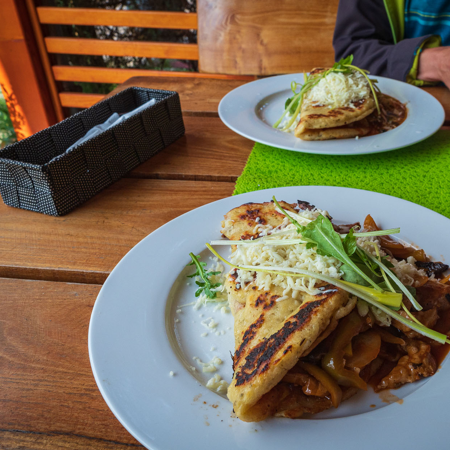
> The black woven napkin holder at pixel <90, 159> is how far from the camera (cm)? A rough figure will do. Return JSON.
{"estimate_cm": 56}
> Estimate the true distance between the surface at <309, 374> and the black woven napkin holder at pixel <90, 159>. Measure in cm. A rough figure will do. Return JSON.
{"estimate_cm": 33}
> So how far away from us is the surface at <68, 185> in this picture (cm)? A rough figure will do. Return JSON.
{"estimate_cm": 54}
> Depth estimate for the surface at <3, 329>, please. Measure in cm. A rough figure will do. Return JSON.
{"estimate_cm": 42}
> Measured from the camera, is the surface at <67, 253> farther than the surface at <309, 374>? Return JSON.
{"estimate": true}
> How far is the surface at <3, 329> away from the surface at <67, 253> (cm)? A rough figure will do. Return JSON.
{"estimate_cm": 10}
